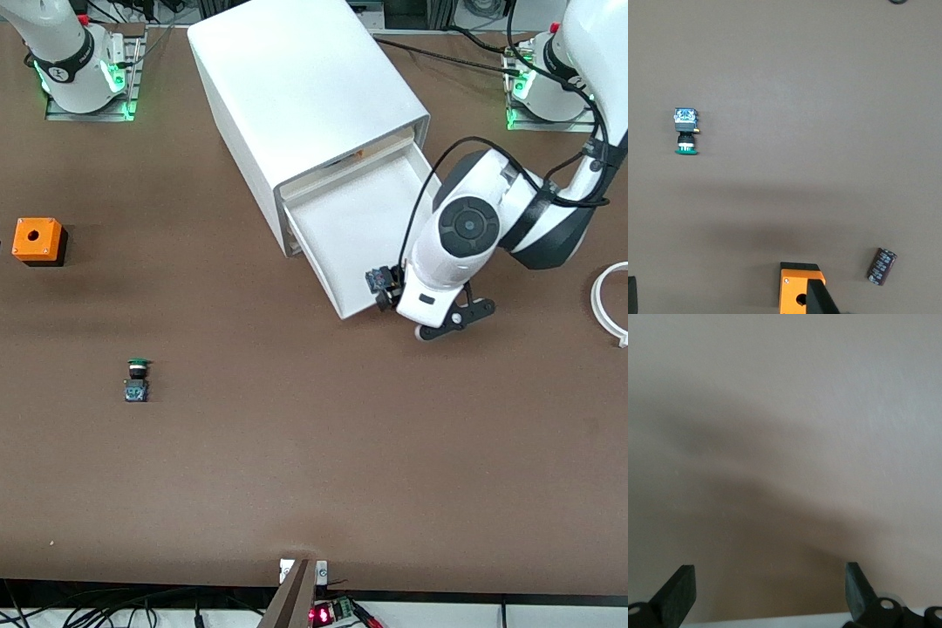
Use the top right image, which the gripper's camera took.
(1) In the end effector's frame, what displacement reaches the green-capped button at (685, 132)?
Solution: Left: 8.6 cm, then up: 10.3 cm, then forward: 35.0 cm.
(2) right of the claw: the dark cylinder at (881, 266)? Return a boolean.
Solution: True
(3) How much farther forward along the tool axis is the dark cylinder at (881, 266) than the fingertips?
Solution: 33.3 cm.
